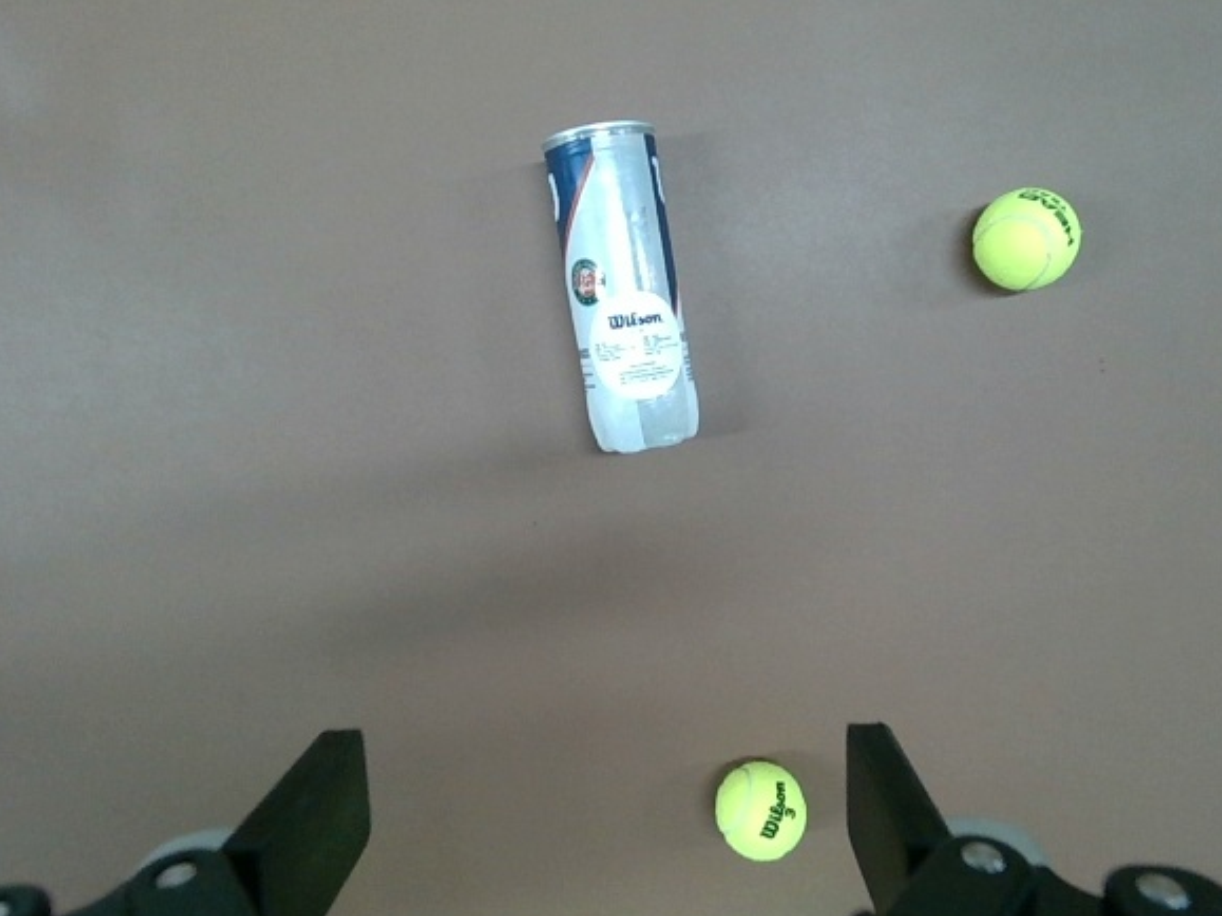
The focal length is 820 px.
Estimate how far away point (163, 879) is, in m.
0.102
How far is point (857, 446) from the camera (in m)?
0.605
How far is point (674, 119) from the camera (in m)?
0.575
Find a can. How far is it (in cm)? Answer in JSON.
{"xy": [621, 279], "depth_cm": 52.2}
